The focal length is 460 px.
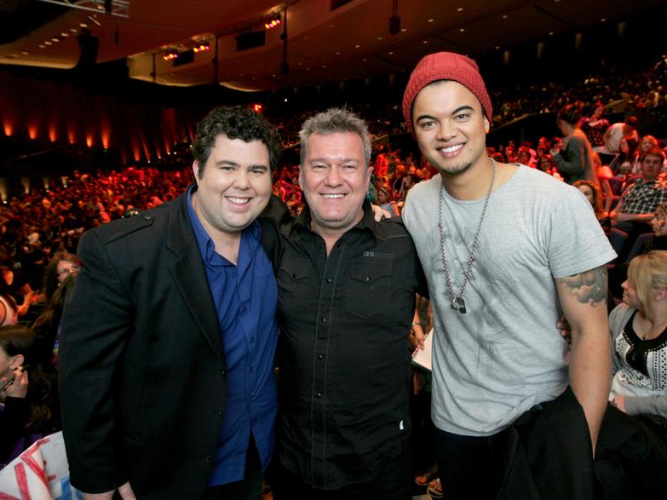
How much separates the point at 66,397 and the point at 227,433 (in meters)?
0.53

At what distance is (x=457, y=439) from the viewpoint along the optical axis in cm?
162

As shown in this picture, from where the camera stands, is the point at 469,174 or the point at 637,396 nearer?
the point at 469,174

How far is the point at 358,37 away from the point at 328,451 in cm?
1859

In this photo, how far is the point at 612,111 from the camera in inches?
435

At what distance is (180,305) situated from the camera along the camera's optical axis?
57.6 inches

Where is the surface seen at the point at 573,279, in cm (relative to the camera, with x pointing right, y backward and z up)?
(69, -133, -9)

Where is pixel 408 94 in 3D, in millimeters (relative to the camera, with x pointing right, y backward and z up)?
(254, -1574, 526)

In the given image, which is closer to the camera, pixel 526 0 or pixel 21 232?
pixel 21 232

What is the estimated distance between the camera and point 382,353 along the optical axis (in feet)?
5.56

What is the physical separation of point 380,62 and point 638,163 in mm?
16929

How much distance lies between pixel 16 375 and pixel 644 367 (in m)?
3.12

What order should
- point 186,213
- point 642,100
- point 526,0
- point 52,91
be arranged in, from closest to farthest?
point 186,213 < point 642,100 < point 526,0 < point 52,91

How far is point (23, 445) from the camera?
2101 mm

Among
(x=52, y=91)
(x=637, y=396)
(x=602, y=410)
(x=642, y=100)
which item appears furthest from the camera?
(x=52, y=91)

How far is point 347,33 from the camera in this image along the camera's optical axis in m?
17.5

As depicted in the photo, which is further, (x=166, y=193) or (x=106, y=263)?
(x=166, y=193)

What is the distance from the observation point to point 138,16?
54.0 feet

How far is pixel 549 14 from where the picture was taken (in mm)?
15020

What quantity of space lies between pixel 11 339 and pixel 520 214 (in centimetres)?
235

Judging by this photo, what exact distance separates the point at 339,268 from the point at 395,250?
9.2 inches

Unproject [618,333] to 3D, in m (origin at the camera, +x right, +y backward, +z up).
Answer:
(1.58, -2.57, -0.46)

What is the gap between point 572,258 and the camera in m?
1.31
